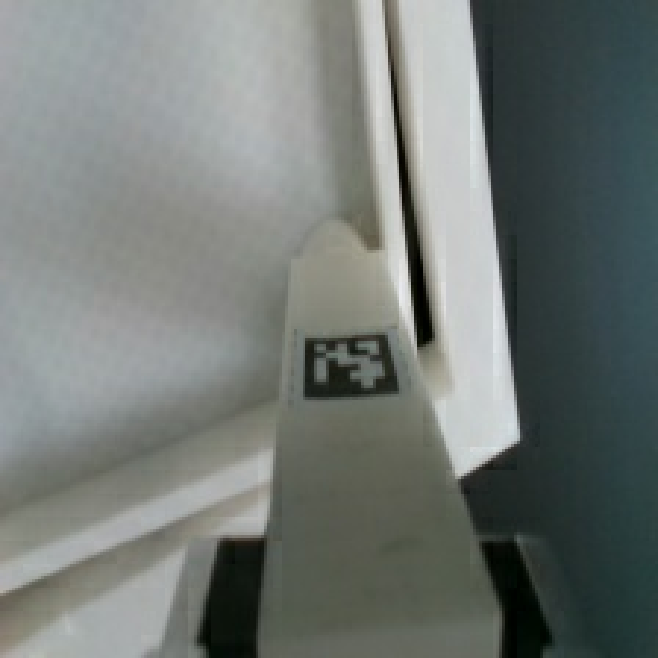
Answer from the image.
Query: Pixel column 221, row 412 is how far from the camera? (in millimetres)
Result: 190mm.
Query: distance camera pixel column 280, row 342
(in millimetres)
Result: 187mm.
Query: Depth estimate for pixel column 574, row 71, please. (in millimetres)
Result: 175mm.
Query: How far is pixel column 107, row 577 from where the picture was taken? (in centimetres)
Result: 17.6cm.
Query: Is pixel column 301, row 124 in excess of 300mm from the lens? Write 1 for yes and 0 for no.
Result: 0
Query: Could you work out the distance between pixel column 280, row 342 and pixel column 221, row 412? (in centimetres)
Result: 3.0cm.
